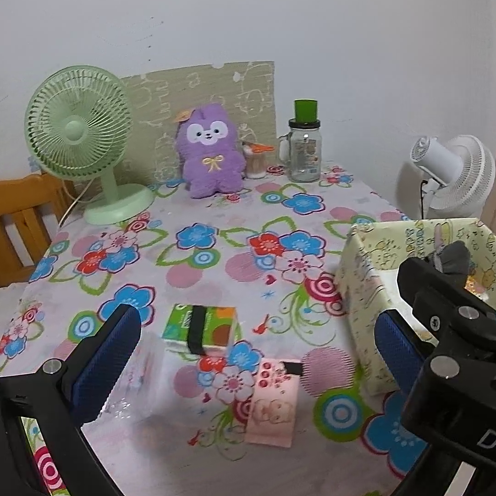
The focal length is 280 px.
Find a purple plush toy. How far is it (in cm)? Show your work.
Pixel: (213, 168)
Opposite edges: (181, 157), (236, 145)
Size in the image = sqrt((236 - 181)^2 + (157 - 145)^2) = 56 px
Real size ≈ 12.6 cm
Depth = focal length * real size / size in the image = 280 * 12.6 / 56 = 63.0 cm
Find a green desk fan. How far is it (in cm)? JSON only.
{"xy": [78, 113], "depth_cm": 37.9}
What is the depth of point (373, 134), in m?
0.785
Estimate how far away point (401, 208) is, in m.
0.955
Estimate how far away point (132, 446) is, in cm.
17.9
